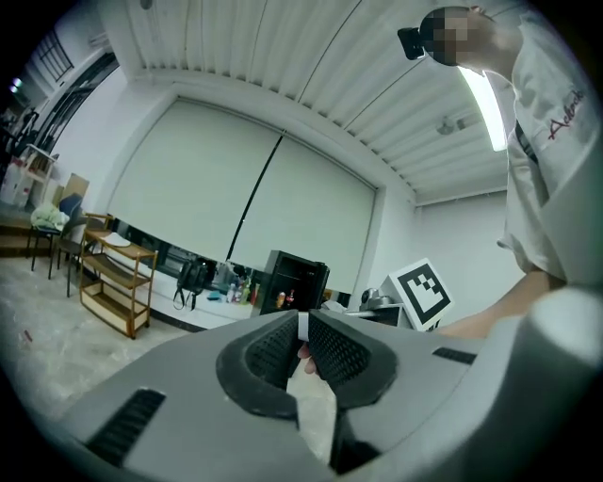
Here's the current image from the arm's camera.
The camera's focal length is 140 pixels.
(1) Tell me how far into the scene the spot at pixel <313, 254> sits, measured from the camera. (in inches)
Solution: 68.1 inches
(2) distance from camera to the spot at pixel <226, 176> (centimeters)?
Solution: 138.4 centimeters
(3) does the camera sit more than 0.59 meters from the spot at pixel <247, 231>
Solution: yes
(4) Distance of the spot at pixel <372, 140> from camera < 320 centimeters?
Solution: yes
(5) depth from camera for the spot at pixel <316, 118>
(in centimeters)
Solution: 152.6 centimeters
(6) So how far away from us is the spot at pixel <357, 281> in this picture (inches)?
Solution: 76.7 inches
